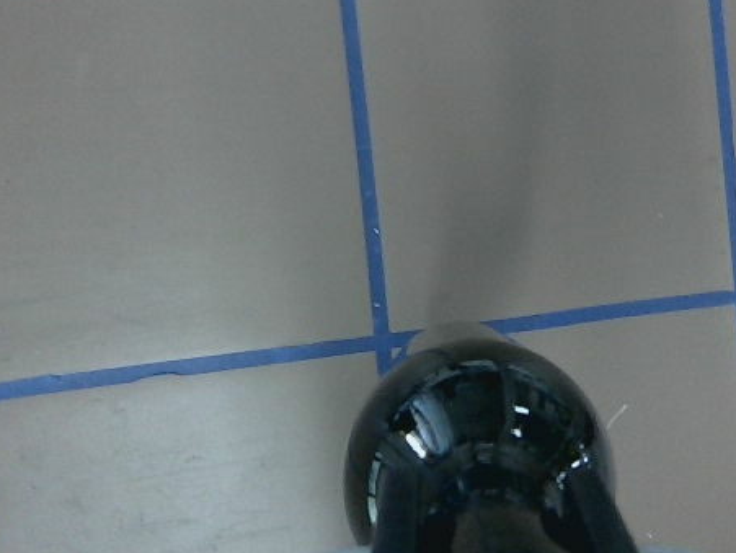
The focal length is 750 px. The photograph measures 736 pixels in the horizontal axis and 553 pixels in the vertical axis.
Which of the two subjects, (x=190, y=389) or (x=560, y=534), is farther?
(x=190, y=389)

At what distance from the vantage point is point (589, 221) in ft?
1.564

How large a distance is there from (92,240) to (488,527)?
1.251 feet

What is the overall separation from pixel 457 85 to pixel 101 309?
25.4cm

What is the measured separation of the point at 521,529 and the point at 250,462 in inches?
14.23

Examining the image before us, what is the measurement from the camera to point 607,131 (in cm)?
47.5

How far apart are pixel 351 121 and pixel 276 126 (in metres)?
0.046

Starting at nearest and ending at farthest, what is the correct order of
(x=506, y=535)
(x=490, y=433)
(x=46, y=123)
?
1. (x=506, y=535)
2. (x=490, y=433)
3. (x=46, y=123)

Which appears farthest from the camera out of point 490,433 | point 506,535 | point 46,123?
point 46,123

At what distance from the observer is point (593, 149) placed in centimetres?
47.5

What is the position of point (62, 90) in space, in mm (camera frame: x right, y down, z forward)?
(-178, -109, 454)

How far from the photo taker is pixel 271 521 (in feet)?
1.549

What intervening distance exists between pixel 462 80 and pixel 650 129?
0.421 feet

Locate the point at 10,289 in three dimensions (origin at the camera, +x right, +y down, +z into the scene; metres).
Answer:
(-0.206, 0.007, 0.457)

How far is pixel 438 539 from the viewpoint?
13.5 centimetres

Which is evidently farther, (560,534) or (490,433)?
(490,433)

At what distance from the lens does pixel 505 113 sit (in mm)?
470

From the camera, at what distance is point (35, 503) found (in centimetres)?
46.3

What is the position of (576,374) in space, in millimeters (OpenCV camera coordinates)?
(135, 63, 480)

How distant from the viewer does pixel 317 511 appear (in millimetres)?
474

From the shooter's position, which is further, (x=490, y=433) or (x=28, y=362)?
(x=28, y=362)

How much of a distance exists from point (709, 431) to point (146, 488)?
35.7cm

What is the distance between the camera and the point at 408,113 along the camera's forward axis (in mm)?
467
